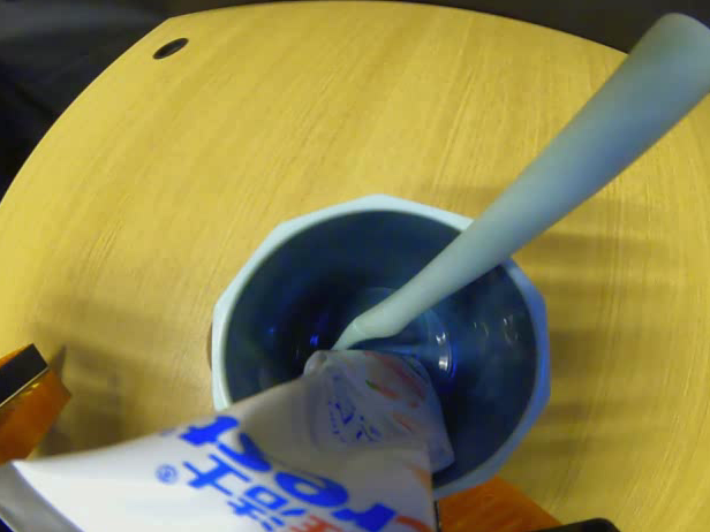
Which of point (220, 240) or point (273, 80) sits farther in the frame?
point (273, 80)

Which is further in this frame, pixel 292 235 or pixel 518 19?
pixel 518 19

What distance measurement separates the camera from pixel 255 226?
9.78 inches

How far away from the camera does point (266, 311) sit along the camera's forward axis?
97 millimetres

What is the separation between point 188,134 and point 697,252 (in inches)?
17.19

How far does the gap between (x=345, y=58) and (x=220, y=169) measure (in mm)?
173

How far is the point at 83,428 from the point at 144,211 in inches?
8.23

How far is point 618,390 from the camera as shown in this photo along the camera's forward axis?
0.565 ft

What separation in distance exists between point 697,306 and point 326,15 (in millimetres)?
500

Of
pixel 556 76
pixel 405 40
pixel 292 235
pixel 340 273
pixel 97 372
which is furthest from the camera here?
pixel 405 40

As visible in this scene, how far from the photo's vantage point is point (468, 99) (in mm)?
269

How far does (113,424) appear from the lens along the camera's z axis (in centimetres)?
21.1

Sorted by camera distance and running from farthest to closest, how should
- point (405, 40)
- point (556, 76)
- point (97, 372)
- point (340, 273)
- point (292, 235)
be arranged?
point (405, 40) > point (556, 76) > point (97, 372) > point (340, 273) > point (292, 235)

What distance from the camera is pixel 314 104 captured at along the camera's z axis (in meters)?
0.286

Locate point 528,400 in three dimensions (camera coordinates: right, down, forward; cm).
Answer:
(3.9, 3.5, 7.4)

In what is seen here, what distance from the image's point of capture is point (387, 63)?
0.298m

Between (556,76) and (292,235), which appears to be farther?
(556,76)

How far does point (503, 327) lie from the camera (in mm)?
92

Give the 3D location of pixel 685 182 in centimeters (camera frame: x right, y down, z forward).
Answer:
(27.3, -8.7, 21.3)

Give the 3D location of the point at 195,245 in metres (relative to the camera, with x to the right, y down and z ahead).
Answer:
(-0.114, -0.017, 0.250)

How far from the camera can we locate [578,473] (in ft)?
0.519

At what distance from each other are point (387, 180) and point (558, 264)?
0.129m

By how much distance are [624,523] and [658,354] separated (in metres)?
0.134
